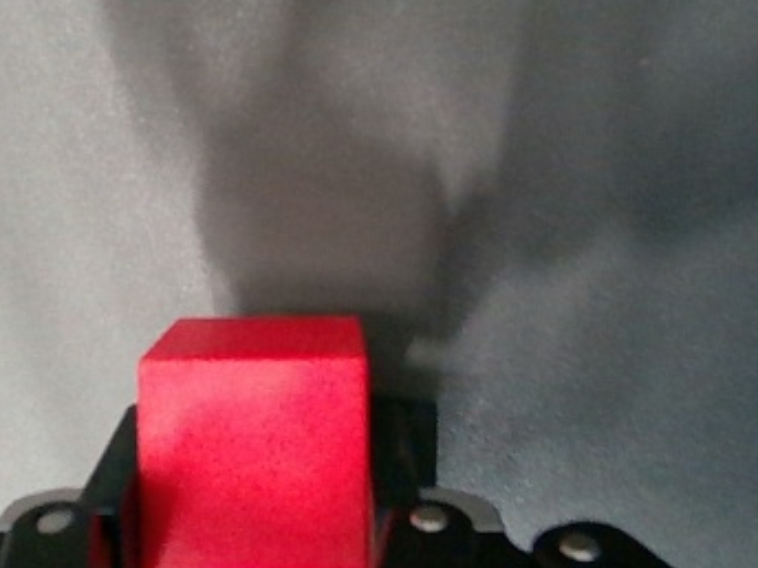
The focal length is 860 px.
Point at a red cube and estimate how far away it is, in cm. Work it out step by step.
Pixel: (254, 406)
Endpoints: (140, 453), (369, 448)
Size in pixels = sqrt((369 - 140)^2 + (453 - 448)^2) = 229 px
Actual size: about 3.6 cm
Distance = focal length * actual size / size in pixels = 860 * 3.6 / 229 = 13.5 cm
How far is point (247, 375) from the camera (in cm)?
13.3
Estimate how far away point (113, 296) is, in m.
0.174
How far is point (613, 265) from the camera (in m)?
0.153
